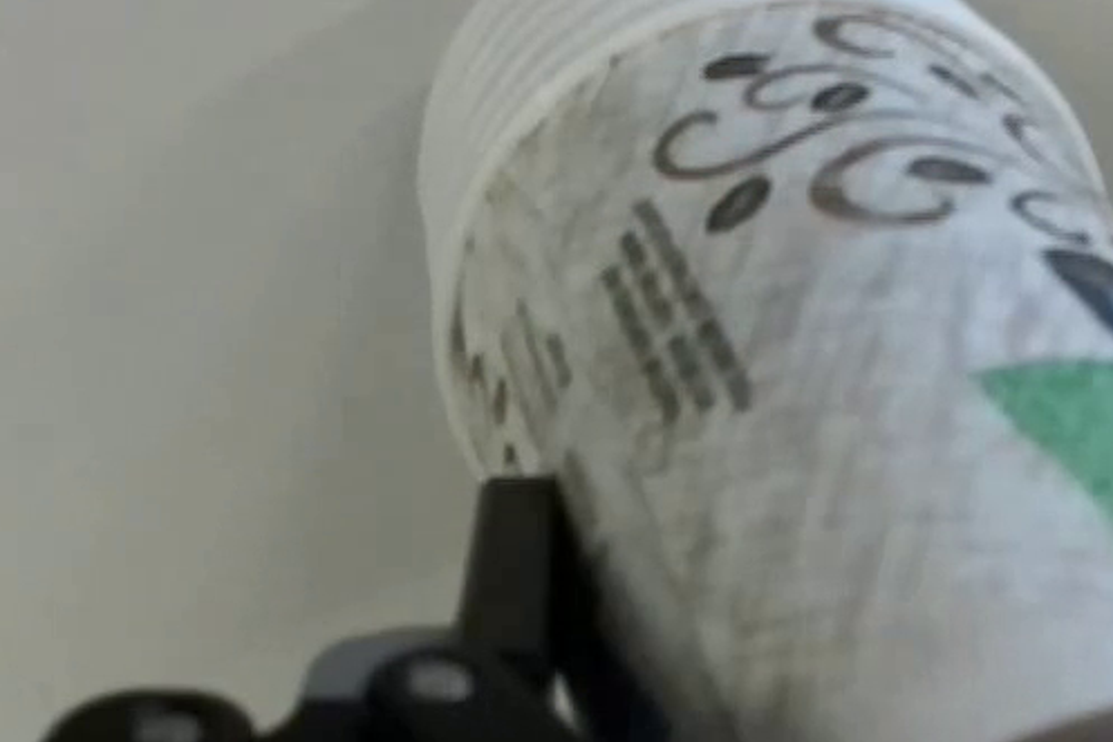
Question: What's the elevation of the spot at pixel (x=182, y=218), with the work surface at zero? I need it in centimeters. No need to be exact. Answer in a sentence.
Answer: It's 0 centimeters up.

